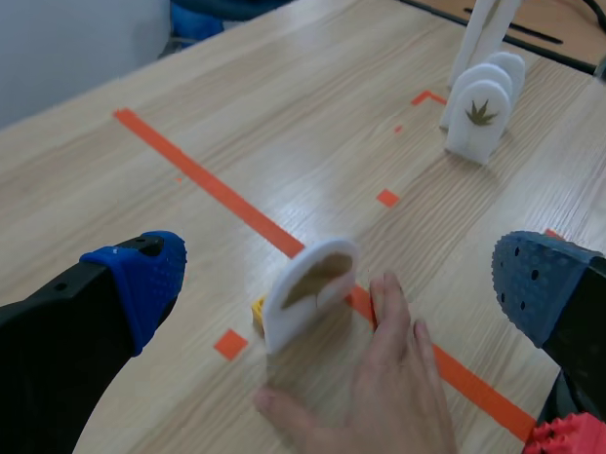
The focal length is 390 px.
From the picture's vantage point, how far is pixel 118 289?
3.46 inches

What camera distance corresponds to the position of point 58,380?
0.071 metres

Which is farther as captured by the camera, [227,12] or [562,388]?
[227,12]

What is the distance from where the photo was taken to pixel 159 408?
27.8 cm

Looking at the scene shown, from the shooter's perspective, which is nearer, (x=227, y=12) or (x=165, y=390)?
(x=165, y=390)

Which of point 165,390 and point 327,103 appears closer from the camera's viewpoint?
point 165,390

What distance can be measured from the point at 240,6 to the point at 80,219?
4.013 ft

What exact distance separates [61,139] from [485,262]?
18.95 inches

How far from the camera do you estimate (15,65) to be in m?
1.133

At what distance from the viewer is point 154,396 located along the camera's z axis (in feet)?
0.931

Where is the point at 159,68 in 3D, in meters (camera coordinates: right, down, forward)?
(-0.201, -0.222, 0.540)

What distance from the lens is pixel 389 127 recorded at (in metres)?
0.480

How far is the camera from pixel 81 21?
1262mm

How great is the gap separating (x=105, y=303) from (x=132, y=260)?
0.036 feet

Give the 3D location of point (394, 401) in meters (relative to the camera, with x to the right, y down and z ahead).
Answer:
(0.057, 0.109, 0.235)

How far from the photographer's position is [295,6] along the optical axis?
661mm

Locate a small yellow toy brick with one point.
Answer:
(258, 309)

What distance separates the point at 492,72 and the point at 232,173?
0.964 ft
